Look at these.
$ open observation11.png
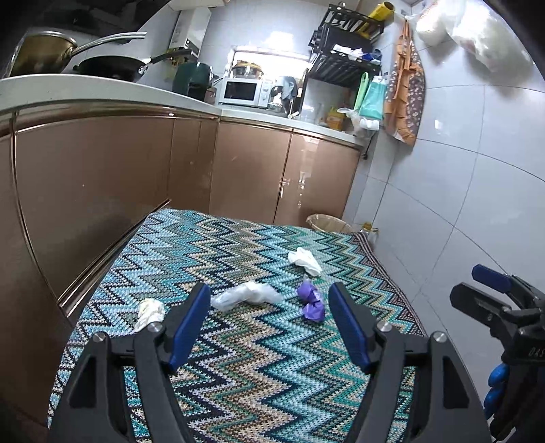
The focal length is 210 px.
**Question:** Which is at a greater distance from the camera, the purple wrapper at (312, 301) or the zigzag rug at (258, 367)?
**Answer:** purple wrapper

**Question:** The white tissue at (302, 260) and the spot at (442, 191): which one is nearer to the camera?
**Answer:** white tissue at (302, 260)

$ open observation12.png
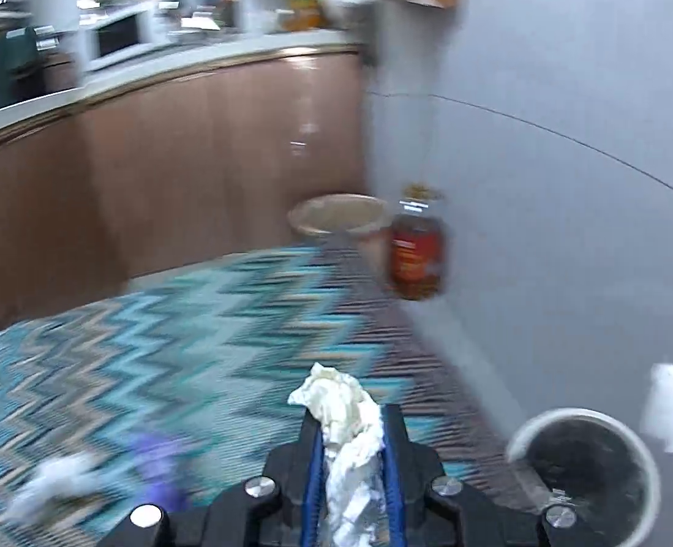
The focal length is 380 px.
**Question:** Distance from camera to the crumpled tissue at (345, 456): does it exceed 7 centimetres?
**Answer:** yes

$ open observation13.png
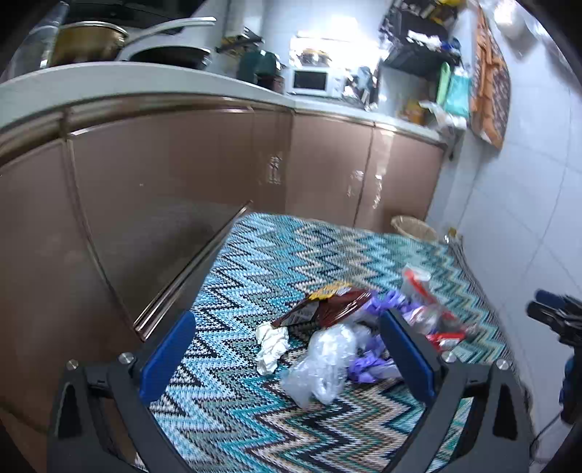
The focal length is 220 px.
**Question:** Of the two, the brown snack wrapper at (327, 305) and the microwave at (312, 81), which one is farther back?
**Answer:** microwave

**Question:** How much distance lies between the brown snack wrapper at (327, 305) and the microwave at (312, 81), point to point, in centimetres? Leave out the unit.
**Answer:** 174.8

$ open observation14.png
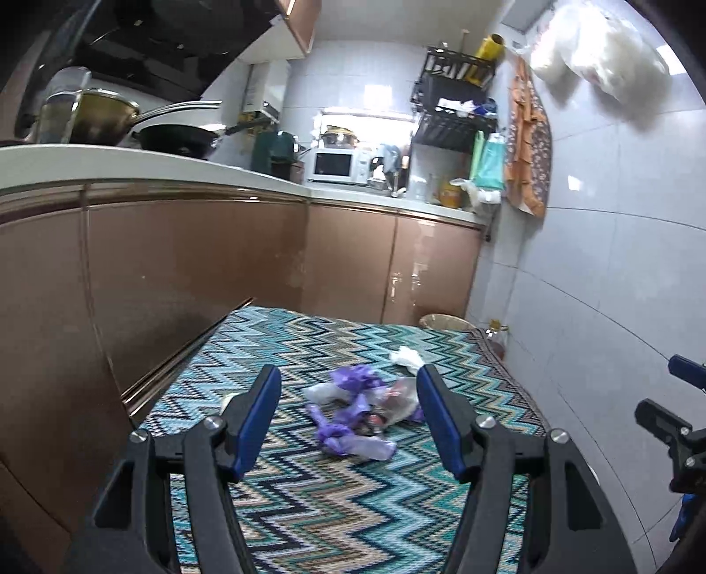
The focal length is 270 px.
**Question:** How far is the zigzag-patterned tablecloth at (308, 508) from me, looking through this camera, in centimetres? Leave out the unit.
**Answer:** 20.2

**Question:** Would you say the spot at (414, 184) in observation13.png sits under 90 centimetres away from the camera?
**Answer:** no

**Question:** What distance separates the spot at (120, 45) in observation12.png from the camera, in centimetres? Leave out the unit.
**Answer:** 121.4

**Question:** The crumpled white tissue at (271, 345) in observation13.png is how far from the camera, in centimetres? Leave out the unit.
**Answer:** 23.0

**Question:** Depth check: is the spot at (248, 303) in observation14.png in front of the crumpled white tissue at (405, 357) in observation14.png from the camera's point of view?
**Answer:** no

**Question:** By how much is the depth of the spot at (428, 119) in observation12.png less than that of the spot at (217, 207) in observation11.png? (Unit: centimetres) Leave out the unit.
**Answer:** 37.4

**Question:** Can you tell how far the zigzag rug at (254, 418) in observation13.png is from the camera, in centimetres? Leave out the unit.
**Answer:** 17.6

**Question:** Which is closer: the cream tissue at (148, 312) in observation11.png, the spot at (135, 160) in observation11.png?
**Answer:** cream tissue at (148, 312) in observation11.png

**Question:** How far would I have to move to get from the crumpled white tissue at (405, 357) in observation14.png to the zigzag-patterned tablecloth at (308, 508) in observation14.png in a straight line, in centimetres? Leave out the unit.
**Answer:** 30.6

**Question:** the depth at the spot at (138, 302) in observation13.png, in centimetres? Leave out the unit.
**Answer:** 30.1

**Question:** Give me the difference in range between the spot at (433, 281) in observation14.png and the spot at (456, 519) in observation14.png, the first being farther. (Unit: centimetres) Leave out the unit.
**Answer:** 117.7

